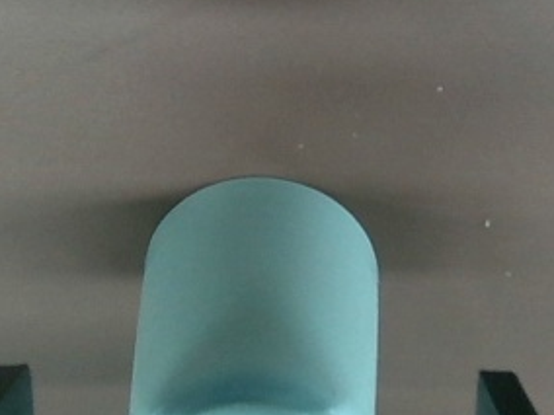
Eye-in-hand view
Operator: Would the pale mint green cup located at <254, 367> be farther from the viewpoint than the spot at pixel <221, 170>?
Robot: no
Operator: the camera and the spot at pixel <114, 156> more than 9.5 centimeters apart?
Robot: yes
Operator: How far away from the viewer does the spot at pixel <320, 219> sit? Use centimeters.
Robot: 22.6 centimeters
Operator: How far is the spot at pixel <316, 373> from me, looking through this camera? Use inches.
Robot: 6.8 inches
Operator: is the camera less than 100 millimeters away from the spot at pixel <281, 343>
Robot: no
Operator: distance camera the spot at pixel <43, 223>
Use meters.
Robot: 0.243 meters
